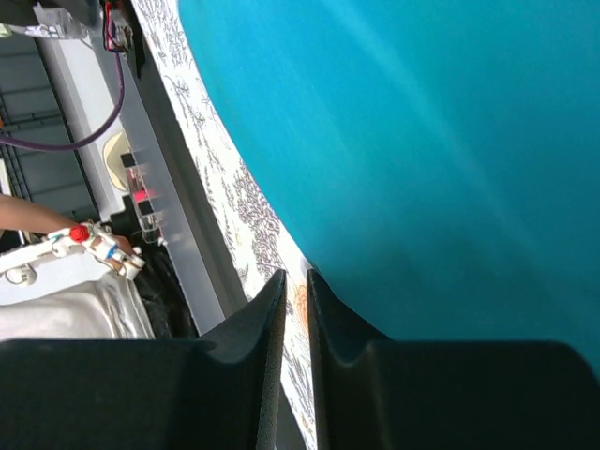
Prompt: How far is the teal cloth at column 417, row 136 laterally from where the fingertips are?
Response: right by 0.030 m

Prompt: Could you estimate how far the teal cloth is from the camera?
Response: 0.089 m

